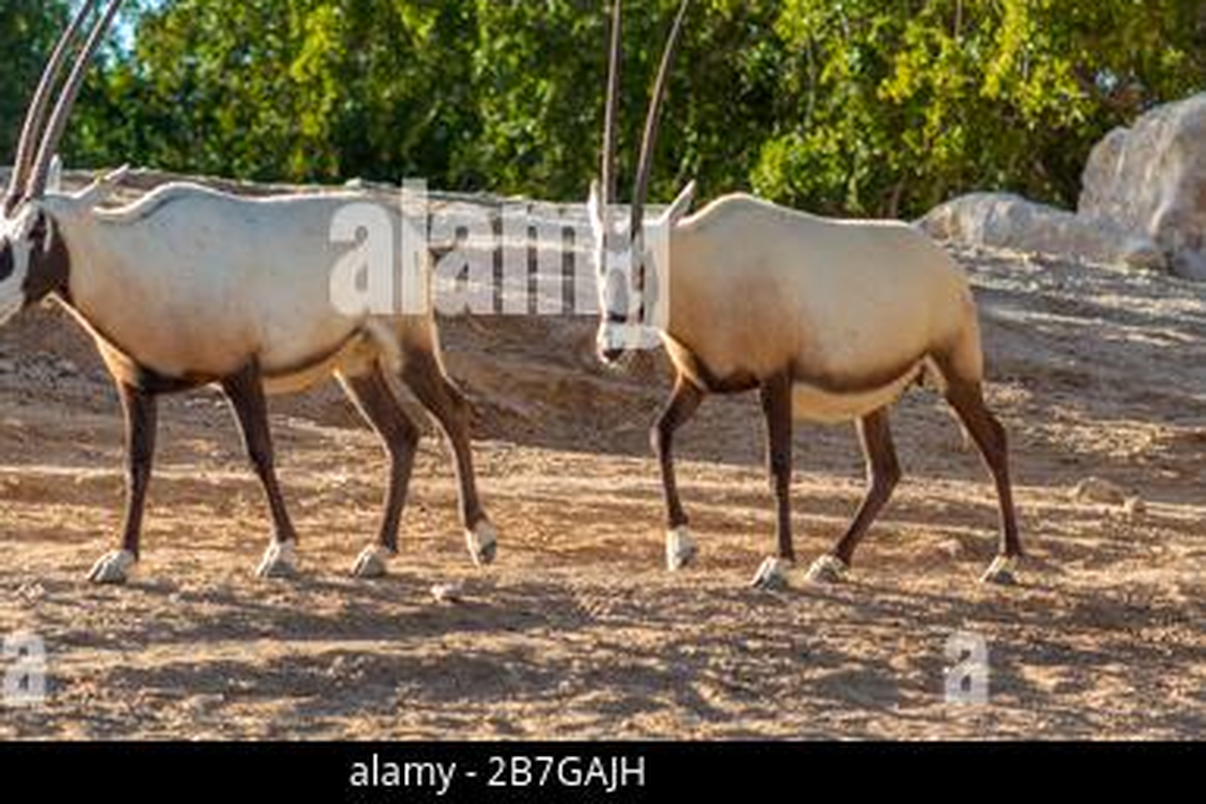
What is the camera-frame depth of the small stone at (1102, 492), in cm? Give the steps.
Opposite edges: (1070, 493), (1127, 495)
Real size across the view ~ 22.7 cm
Size in the image = sqrt((1127 - 1070)**2 + (495 - 493)**2) = 57 px
Focal length ~ 3240 px
Depth = focal length * real size / size in the image = 3240 * 22.7 / 57 = 1290.3 cm
